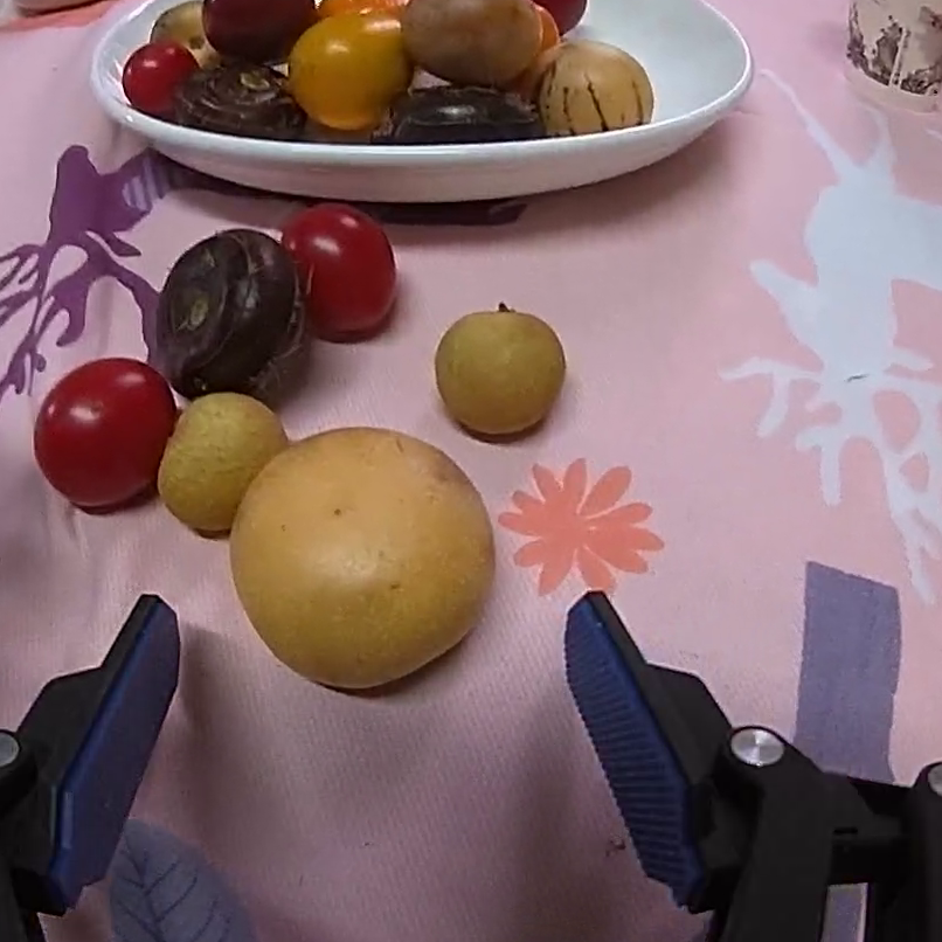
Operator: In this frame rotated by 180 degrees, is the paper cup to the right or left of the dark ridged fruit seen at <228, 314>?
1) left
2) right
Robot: 1
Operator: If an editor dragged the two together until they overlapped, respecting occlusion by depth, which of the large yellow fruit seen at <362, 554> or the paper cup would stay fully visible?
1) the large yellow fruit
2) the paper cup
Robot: 1
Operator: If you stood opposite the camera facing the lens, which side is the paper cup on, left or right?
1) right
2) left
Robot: 2
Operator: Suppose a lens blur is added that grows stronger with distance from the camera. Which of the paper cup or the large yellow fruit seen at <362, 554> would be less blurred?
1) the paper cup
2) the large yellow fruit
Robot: 2
